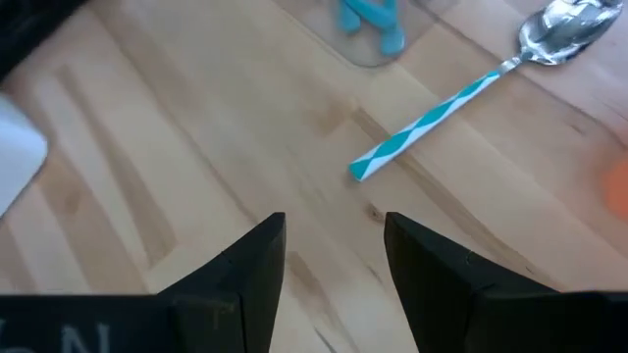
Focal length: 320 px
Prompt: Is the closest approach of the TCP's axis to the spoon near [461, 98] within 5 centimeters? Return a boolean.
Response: False

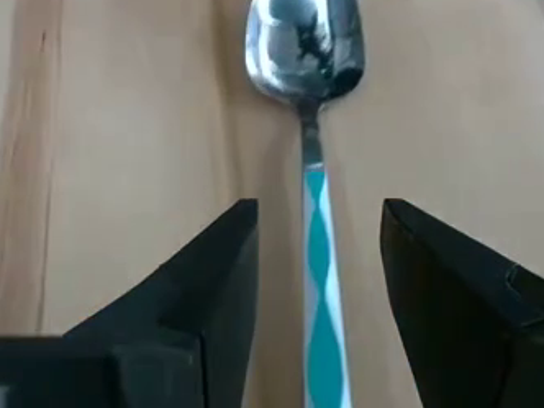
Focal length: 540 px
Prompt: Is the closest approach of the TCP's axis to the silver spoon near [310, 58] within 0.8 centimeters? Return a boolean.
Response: False

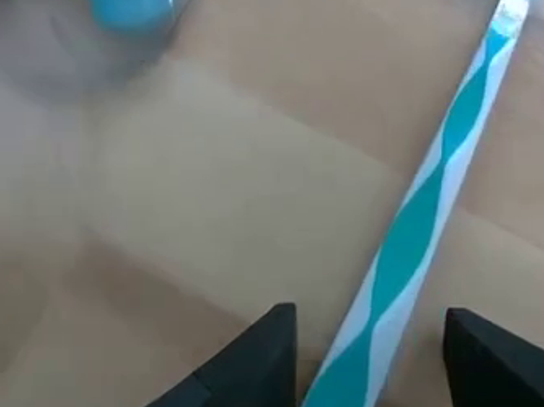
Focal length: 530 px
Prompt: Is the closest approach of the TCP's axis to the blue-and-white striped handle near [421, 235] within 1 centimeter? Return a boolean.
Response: False

